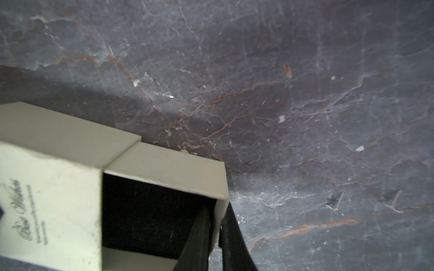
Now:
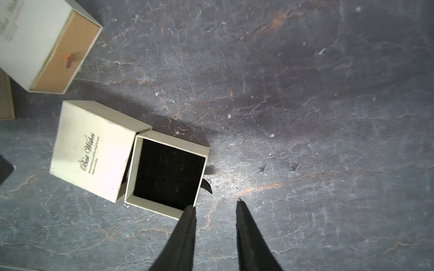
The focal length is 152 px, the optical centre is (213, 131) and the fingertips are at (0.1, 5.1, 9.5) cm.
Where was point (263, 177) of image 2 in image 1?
[330, 212]
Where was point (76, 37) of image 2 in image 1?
out of view
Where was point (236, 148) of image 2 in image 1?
[290, 172]
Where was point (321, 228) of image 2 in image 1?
[407, 269]
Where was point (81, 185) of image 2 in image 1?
[35, 261]
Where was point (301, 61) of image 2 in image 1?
out of view
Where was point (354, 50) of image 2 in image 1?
out of view
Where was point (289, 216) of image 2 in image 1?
[362, 256]
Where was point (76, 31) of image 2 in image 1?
out of view
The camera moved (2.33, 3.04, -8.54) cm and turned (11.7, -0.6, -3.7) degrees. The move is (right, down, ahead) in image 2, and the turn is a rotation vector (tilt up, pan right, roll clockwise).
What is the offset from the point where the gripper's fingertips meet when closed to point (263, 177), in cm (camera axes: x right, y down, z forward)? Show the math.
In image 1: (330, 212)
Lens distortion: small
Without the rotation = (330, 212) rotated by (-11.7, 0.6, 3.7) degrees = (344, 268)
Parallax in y = 268 - 177 = 91 px
Pixels from centre = 268 - 131 = 137 px
Depth = (focal length * move down - pixels from centre * move ahead) / parallax = (152 * 3.04 - 137 * (-8.54)) / 91 = (462.08 - (-1169.98)) / 91 = 1632.06 / 91 = 17.9 cm
Right of the camera ~ 5.8 cm
Down from the camera ~ 5.1 cm
Offset = (right, down, depth) - fingertips = (5.8, 5.1, 17.9) - (0.1, 5.1, 9.5) = (5.7, 0.0, 8.4) cm
Between the fingers? no
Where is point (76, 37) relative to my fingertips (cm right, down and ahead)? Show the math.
In image 1: out of view, so can't triangulate
Depth by eye ~ 15.8 cm
Right of the camera ~ -14.3 cm
Down from the camera ~ -9.1 cm
Offset = (right, down, depth) - fingertips = (-14.3, -9.1, 15.8) - (0.1, 5.1, 9.5) = (-14.4, -14.2, 6.3) cm
Between the fingers? no
